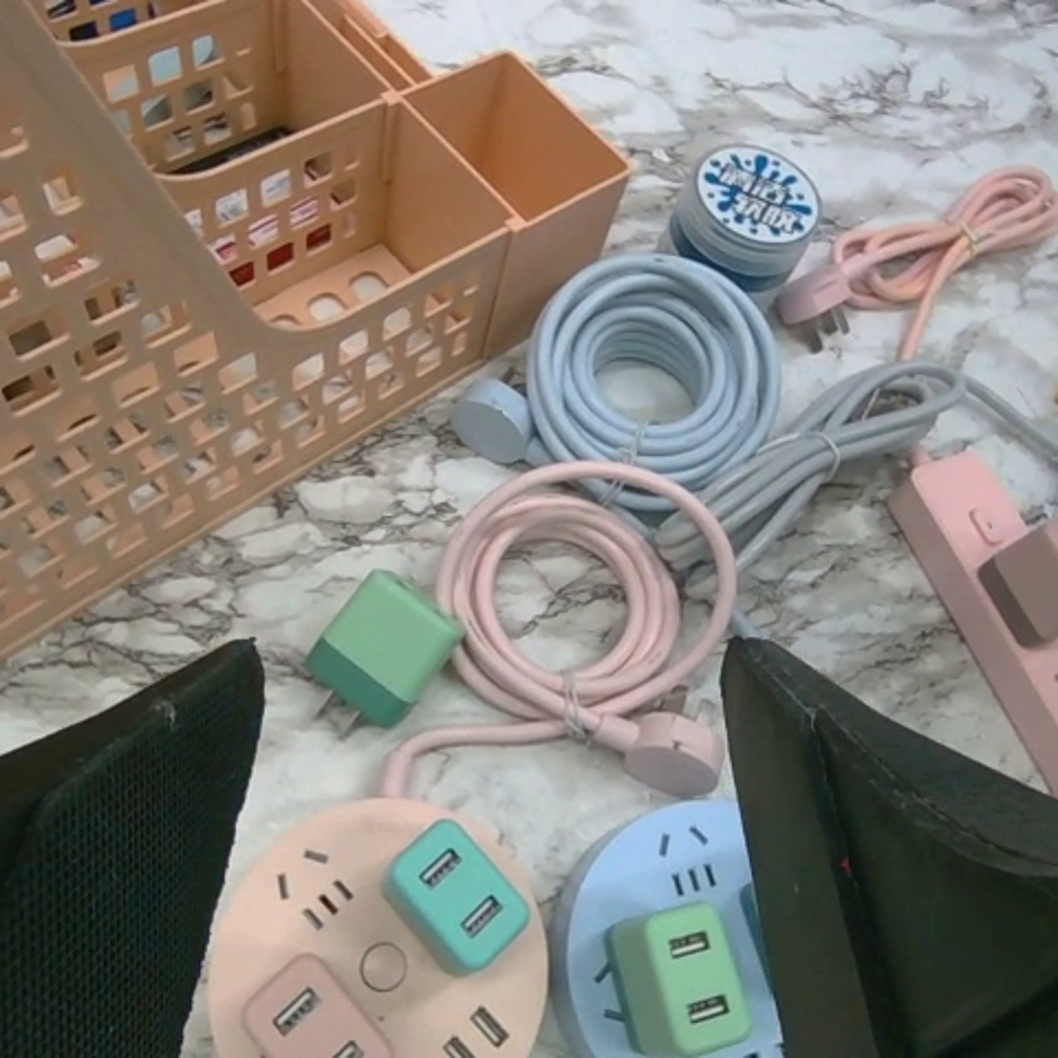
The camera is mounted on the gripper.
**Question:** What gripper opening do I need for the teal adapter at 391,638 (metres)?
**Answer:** 0.041

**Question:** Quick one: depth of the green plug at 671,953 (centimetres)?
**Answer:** 27.9

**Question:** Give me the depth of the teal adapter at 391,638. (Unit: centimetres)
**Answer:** 34.4

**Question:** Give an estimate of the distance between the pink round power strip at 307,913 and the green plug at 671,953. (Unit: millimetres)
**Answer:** 116

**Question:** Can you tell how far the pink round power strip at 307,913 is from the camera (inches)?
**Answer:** 12.1

